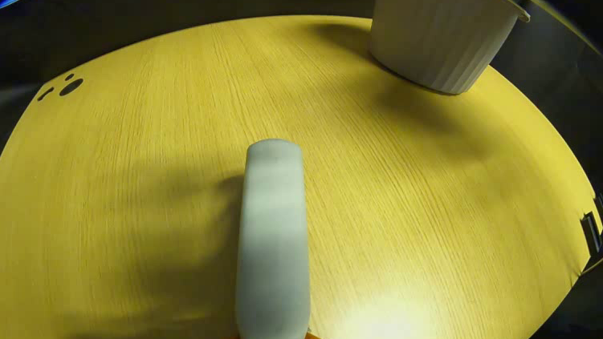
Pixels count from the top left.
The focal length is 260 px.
[INFO] the point at 419,299 camera distance (cm): 14.7
[INFO] closer: the point at 347,30 or the point at 97,312: point at 97,312
[INFO] the point at 137,231 compared to the point at 95,155, nearer: point at 137,231
[INFO] closest to lens, the point at 112,252 or the point at 429,54: point at 112,252
